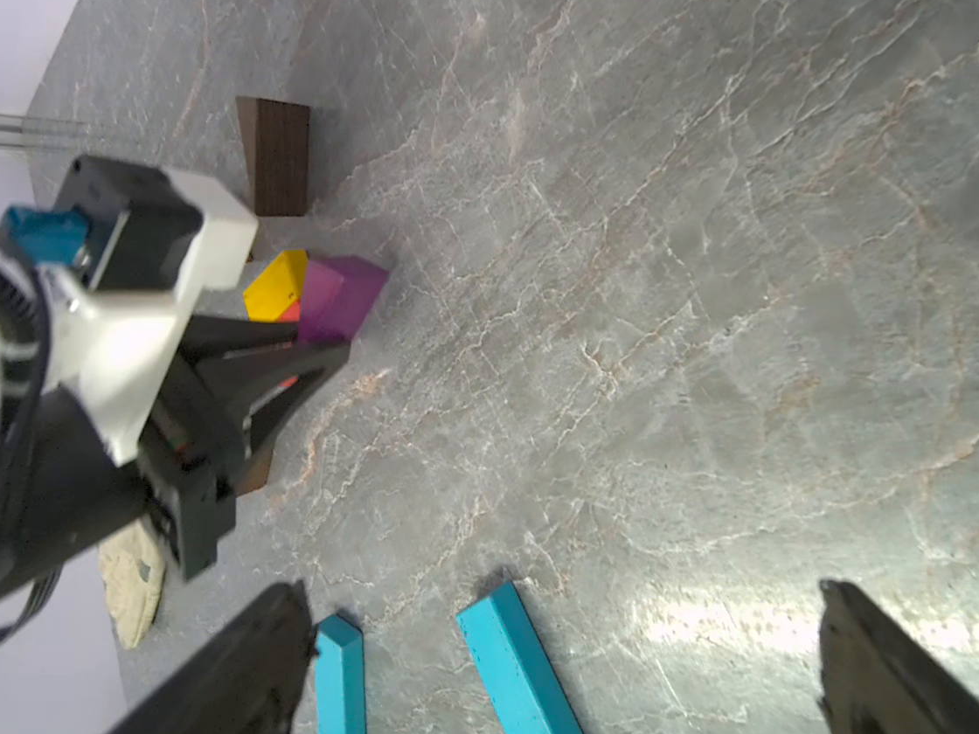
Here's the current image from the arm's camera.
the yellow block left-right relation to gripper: left
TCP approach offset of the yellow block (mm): 244
